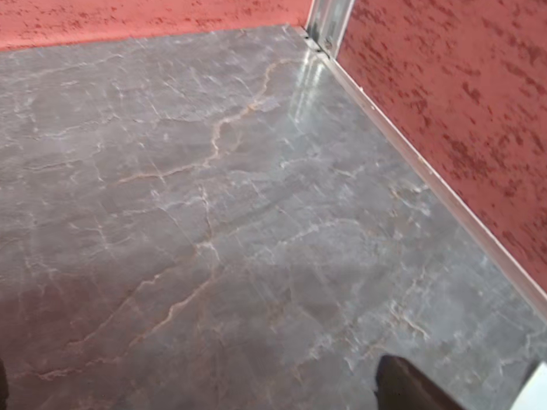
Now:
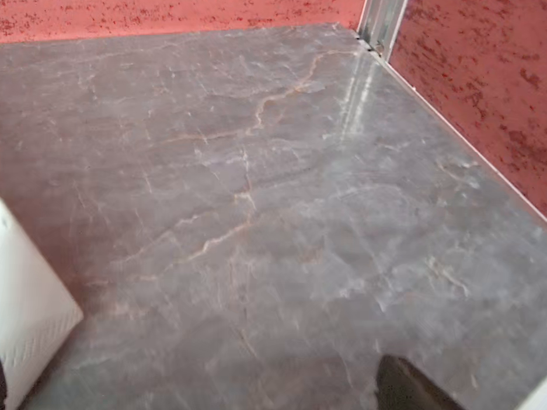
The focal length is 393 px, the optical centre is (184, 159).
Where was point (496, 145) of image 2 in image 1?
[439, 153]
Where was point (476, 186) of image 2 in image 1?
[427, 213]
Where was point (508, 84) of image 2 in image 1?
[451, 96]
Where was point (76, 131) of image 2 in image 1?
[17, 175]
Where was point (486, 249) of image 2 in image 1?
[441, 285]
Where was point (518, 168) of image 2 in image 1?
[459, 176]
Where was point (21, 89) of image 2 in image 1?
out of view
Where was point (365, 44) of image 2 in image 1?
[314, 43]
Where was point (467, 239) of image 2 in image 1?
[423, 275]
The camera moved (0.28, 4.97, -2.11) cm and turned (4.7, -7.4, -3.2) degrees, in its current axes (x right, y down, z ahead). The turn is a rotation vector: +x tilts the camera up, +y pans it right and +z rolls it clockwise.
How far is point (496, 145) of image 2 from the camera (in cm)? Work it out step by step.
Match in image 1: (439, 153)
Lens distortion: small
Without the rotation = (439, 153) rotated by (-4.7, 7.4, 3.2) degrees = (518, 204)
Shift in y = 204 − 145 = 59 px
Pixels from centre = 204 − 159 = 45 px
Depth = (focal length × move down − pixels from centre × move ahead) / shift = (393 × 4.97 − 45 × (-2.11)) / 59 = (1953.21 − (-94.95)) / 59 = 2048.16 / 59 = 34.7 cm
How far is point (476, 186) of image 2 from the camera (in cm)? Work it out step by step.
Match in image 1: (427, 213)
Lens distortion: small
Without the rotation = (427, 213) rotated by (-4.7, 7.4, 3.2) degrees = (504, 270)
Shift in y = 270 − 186 = 84 px
Pixels from centre = 270 − 159 = 111 px
Depth = (focal length × move down − pixels from centre × move ahead) / shift = (393 × 4.97 − 111 × (-2.11)) / 84 = (1953.21 − (-234.21)) / 84 = 2187.42 / 84 = 26.0 cm
